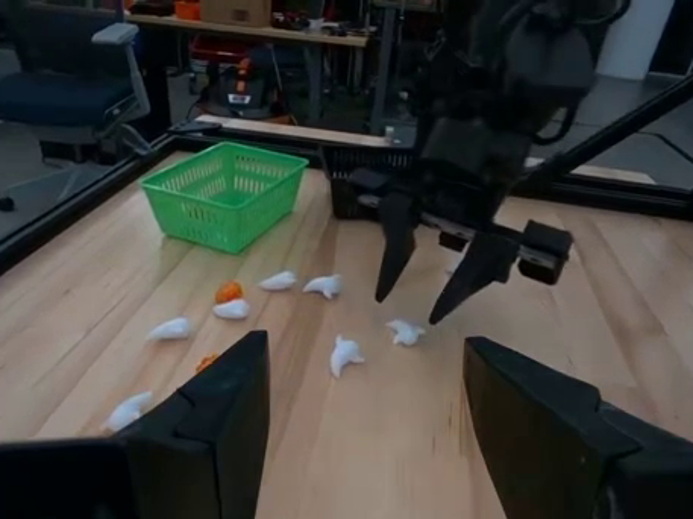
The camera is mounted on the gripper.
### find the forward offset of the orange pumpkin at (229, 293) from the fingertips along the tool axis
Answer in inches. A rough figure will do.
11 in.

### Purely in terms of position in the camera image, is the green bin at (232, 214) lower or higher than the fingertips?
Higher.

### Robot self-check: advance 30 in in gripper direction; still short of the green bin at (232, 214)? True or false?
False.

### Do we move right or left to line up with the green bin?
Left.

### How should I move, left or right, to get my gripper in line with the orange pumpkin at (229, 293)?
Left.

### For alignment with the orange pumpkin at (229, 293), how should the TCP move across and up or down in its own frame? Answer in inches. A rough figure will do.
Left 4 in; down 4 in.

